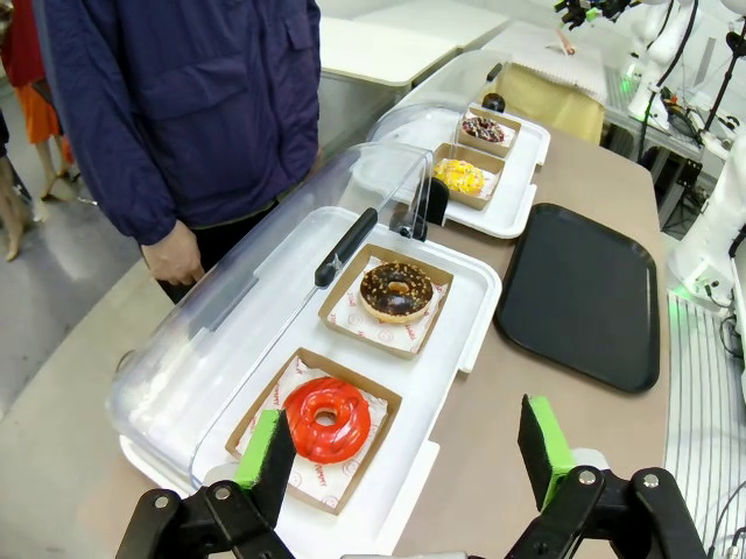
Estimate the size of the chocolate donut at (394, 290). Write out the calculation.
Physical span ≈ 9.3 cm
Edge pixels: (360, 292), (433, 292)
Span in the image = 433 − 360 = 73 px
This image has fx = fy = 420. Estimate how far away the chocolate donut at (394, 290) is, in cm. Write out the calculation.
Depth = focal length × physical span ÷ span in the image = 420 × 9.3 ÷ 73 = 53.5 cm
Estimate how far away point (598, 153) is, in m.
0.916
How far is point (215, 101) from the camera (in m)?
0.498
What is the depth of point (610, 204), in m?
0.772
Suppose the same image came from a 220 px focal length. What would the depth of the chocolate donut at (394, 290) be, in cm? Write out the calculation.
Depth = focal length × physical span ÷ span in the image = 220 × 9.3 ÷ 73 = 28.0 cm
